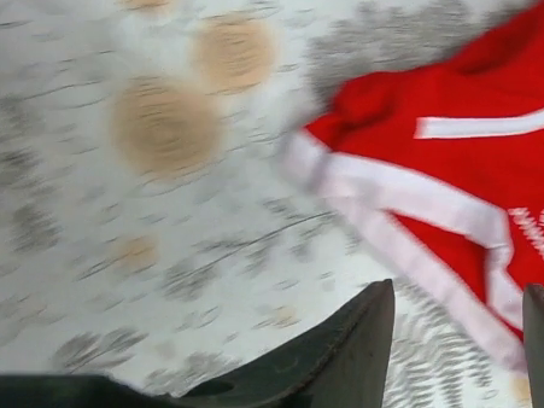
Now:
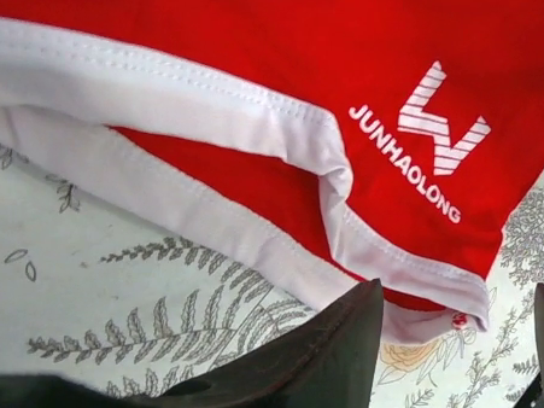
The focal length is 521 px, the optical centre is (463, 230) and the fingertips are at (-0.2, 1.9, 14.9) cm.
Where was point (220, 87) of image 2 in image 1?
[442, 192]
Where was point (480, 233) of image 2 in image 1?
out of view
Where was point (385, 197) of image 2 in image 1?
[529, 268]
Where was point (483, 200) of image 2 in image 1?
out of view
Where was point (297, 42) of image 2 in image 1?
[486, 168]
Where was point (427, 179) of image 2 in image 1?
out of view
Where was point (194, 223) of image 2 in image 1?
[413, 270]
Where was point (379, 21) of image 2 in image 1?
[537, 156]
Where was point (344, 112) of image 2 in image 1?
[509, 211]
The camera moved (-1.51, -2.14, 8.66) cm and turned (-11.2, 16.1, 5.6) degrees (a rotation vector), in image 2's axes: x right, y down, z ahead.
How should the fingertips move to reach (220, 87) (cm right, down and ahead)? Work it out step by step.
Match in image 1: (442, 192)
Lens distortion: small
Without the rotation = (442, 192) rotated by (11.2, -16.1, -5.6) degrees = (276, 91)
Disparity in x = 276 − 220 = 56 px
Pixels from centre = 276 − 463 = -187 px
Depth = (focal length × move right − pixels from centre × move ahead) / disparity = (521 × (-1.51) − (-187) × 8.66) / 56 = (-786.71 − (-1619.42)) / 56 = 832.71 / 56 = 14.9 cm
Right of the camera = (x − centre x) × depth / focal length = (220 − 463) × 14.9 / 521 = -6.9 cm
Down from the camera = (y − centre y) × depth / focal length = (87 − 230) × 14.9 / 521 = -4.1 cm
From the fingertips = (right, down, depth) − fingertips = (-6.9, -4.1, 14.9) − (-0.2, 1.9, 14.9) = (-6.7, -6.0, 0.0) cm
Is that point where the fingertips would close? no
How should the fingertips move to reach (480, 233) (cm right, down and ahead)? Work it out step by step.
Match in image 1: out of view, so can't triangulate
Depth ≈ 22.3 cm
Right of the camera = (x − centre x) × depth / focal length = (480 − 463) × 22.3 / 521 = 0.7 cm
Down from the camera = (y − centre y) × depth / focal length = (233 − 230) × 22.3 / 521 = 0.1 cm
From the fingertips = (right, down, depth) − fingertips = (0.7, 0.1, 22.3) − (-0.2, 1.9, 14.9) = (0.9, -1.8, 7.4) cm
Is that point where the fingertips would close? no
